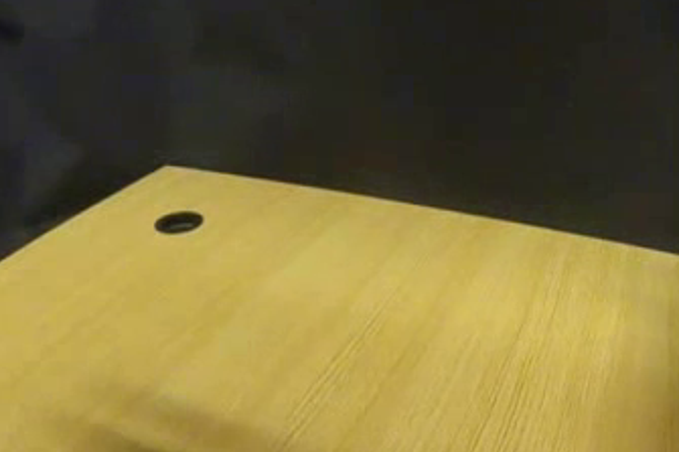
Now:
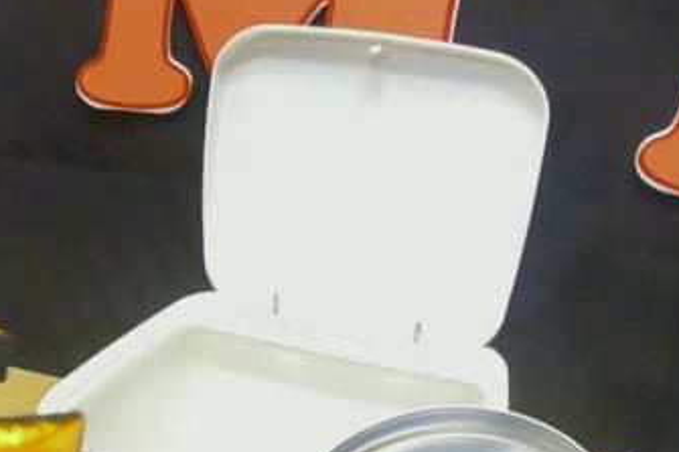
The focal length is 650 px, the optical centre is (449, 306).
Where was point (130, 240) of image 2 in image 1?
[588, 42]
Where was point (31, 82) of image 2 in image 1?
out of view
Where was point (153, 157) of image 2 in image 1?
out of view
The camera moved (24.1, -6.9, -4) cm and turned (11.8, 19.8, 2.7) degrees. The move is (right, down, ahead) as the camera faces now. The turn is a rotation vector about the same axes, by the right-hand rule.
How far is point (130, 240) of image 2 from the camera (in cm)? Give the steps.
Match in image 1: (588, 42)
Lens distortion: too large to triangulate
Depth ~ 58.7 cm
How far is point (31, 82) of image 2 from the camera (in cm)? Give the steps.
Match in image 1: out of view, so can't triangulate
Depth ~ 48.6 cm
